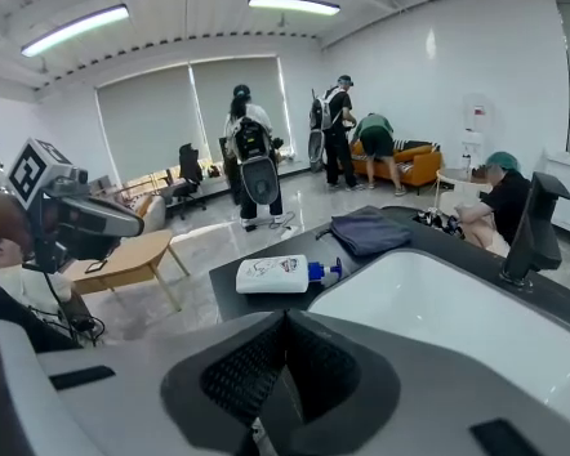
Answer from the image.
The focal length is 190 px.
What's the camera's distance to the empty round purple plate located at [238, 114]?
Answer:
I don't see an empty round purple plate.
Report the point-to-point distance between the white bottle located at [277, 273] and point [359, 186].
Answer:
Around 2.88 m, point to point.
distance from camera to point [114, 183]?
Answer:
It's about 2.64 m away.
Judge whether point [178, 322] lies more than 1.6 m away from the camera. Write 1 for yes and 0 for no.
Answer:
0
